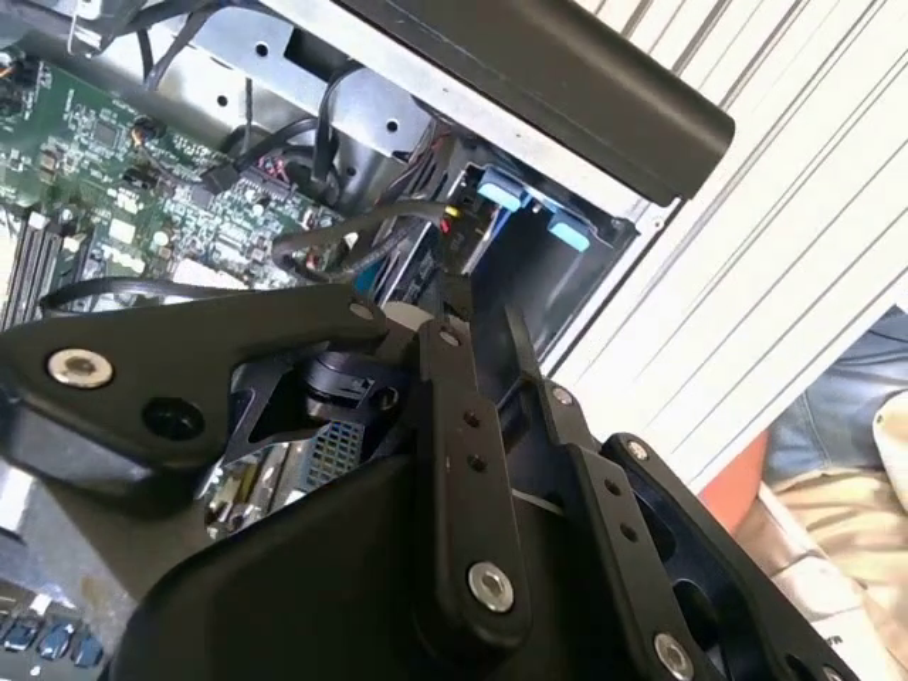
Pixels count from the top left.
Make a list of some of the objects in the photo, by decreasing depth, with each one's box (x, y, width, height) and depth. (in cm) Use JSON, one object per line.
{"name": "black cable", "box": [217, 125, 53, 31], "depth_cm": 33.5}
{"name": "black cable", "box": [131, 128, 72, 58], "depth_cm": 32.8}
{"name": "green circuit board", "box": [0, 51, 336, 238], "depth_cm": 32.1}
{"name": "black cable", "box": [275, 145, 67, 61], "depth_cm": 32.1}
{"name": "black cable", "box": [233, 116, 85, 56], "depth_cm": 31.5}
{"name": "black cable", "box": [376, 152, 58, 54], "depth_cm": 26.2}
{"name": "black cable", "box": [312, 61, 51, 122], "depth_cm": 25.2}
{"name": "black cable", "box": [136, 30, 19, 51], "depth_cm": 21.1}
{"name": "black cable", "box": [38, 277, 212, 41], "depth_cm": 20.8}
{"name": "black cable", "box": [272, 201, 176, 80], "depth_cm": 18.5}
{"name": "black cable", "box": [143, 7, 77, 84], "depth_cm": 18.4}

